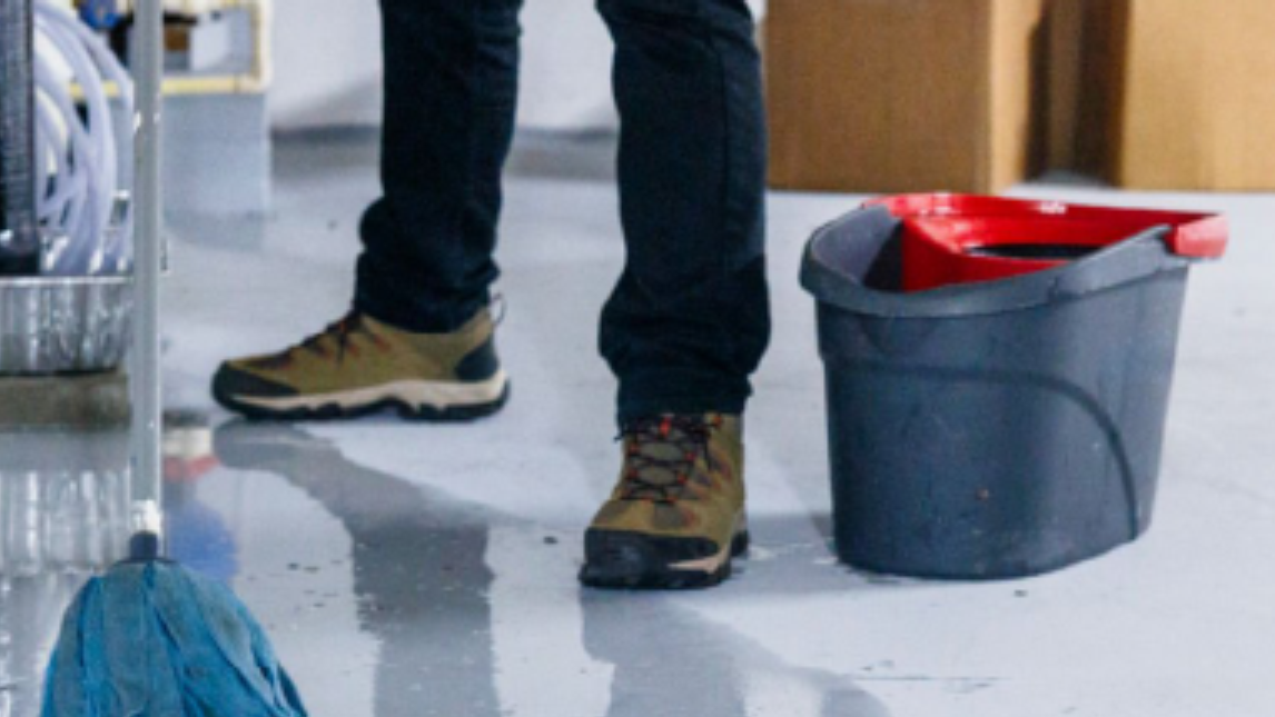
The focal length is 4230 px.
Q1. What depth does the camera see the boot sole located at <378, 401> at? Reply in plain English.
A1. About 4.32 m from the camera.

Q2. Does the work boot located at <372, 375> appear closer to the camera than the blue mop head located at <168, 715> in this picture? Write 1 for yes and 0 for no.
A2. 0

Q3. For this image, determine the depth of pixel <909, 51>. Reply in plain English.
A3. Looks like 5.80 m.

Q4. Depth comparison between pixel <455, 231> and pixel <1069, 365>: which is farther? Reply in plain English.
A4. Probably pixel <455, 231>.

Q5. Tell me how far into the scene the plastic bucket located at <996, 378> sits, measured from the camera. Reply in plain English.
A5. That's 3.62 m.

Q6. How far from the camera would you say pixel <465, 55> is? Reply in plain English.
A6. Depth: 4.12 m.

